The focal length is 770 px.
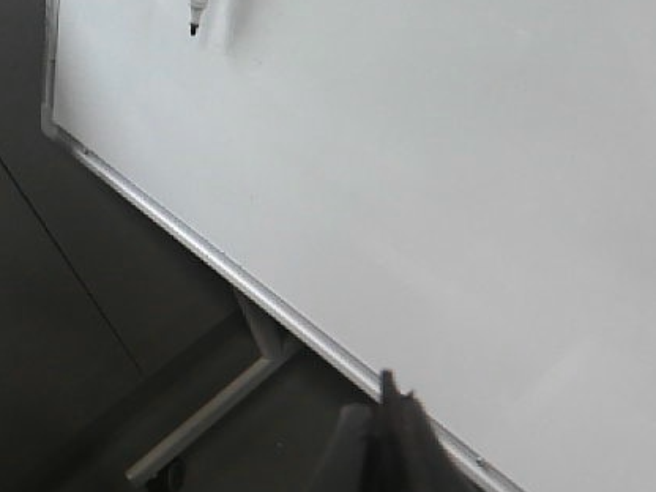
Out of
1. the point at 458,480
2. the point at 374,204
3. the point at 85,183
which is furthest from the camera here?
the point at 85,183

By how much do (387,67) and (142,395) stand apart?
103.1 cm

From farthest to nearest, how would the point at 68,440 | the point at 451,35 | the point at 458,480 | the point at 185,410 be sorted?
the point at 185,410 → the point at 68,440 → the point at 451,35 → the point at 458,480

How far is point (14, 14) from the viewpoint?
85.8cm

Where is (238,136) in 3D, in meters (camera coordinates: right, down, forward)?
(-0.066, -0.082, 0.583)

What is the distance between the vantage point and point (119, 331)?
3.996ft

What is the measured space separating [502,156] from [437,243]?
0.232 ft

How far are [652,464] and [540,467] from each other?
0.069 metres

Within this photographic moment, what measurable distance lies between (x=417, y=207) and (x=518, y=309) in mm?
89

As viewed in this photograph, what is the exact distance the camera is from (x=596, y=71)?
0.369m

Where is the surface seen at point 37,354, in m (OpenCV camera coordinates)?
(-0.409, 0.152, 1.125)

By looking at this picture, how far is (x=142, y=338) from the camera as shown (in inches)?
49.54

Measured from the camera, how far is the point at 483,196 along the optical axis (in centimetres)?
43.1

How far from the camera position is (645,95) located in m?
0.353

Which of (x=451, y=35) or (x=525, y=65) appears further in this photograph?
(x=451, y=35)

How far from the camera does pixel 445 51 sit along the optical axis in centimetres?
43.5

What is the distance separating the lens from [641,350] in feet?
1.234

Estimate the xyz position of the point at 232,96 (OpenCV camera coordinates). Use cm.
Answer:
(-7.0, -11.0, 58.1)

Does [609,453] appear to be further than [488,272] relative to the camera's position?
No

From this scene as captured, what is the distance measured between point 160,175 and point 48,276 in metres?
0.466

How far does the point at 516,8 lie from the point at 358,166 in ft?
0.480

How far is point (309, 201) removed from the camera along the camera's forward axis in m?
0.539

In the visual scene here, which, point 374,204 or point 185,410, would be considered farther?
point 185,410
